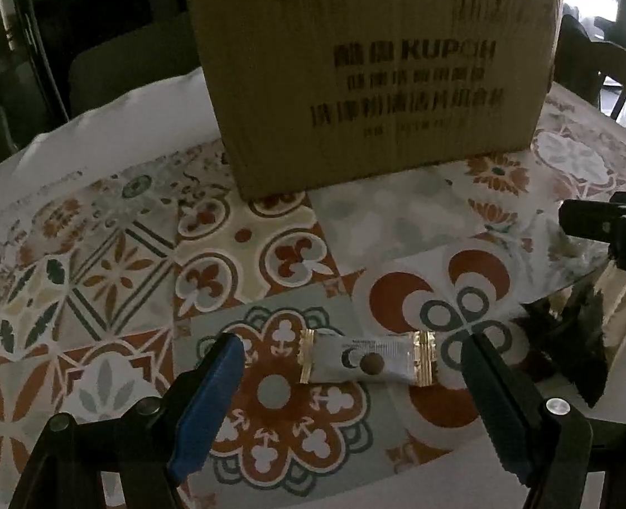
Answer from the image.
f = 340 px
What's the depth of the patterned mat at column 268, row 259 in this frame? 7.4 inches
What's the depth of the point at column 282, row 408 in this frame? 5.2 inches
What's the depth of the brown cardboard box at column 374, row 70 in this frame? 6.5 inches
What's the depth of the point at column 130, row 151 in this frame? 12.6 inches
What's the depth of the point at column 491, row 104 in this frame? 7.6 inches
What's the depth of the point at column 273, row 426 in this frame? 5.0 inches
